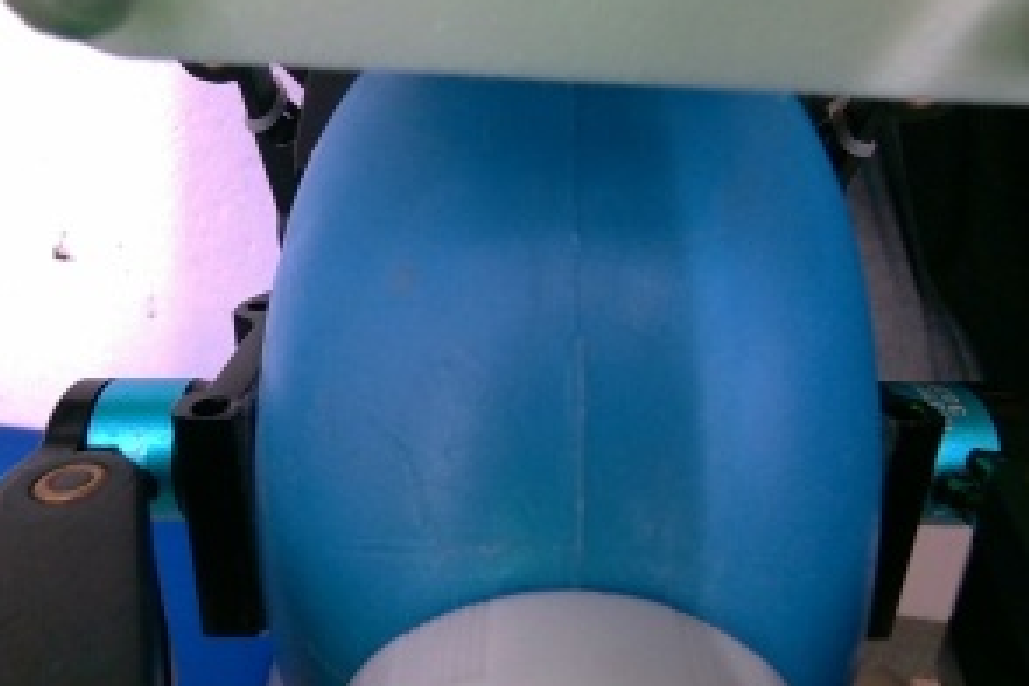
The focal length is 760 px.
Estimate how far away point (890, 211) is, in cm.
39.1
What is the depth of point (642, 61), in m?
0.045
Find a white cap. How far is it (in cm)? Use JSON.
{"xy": [575, 666], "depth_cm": 5.5}
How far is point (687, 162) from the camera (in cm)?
6.6
